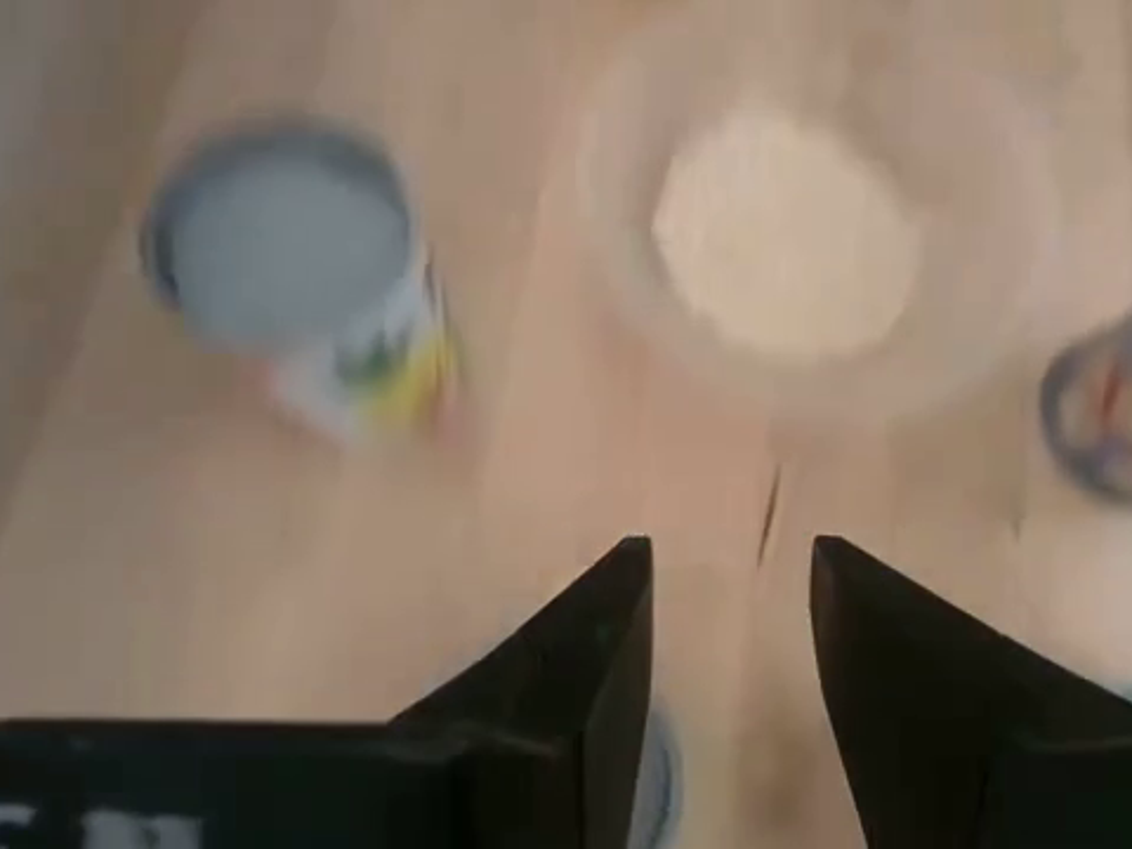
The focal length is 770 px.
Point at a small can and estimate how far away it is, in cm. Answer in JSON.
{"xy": [286, 258], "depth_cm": 17.9}
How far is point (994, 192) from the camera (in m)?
0.269
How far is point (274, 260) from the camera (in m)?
0.178
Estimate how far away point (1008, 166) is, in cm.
26.5
